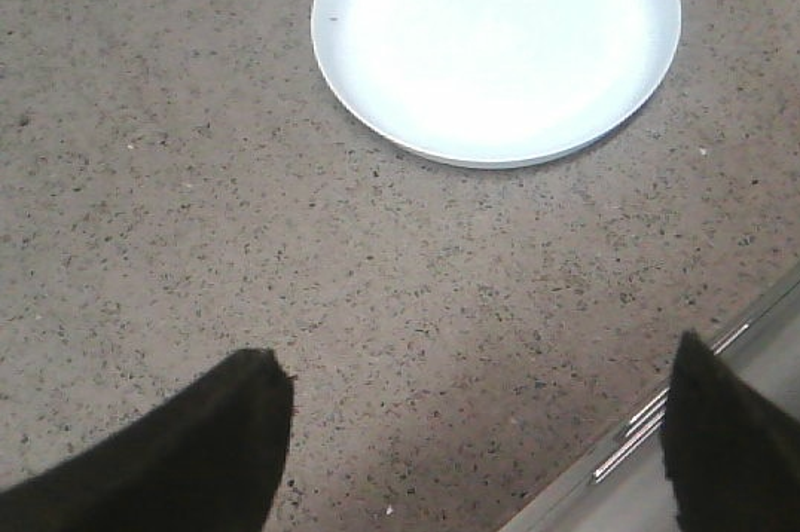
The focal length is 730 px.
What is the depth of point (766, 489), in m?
0.085
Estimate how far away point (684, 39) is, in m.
0.377
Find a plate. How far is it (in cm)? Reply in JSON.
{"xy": [494, 40], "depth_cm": 37.7}
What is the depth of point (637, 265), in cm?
32.1
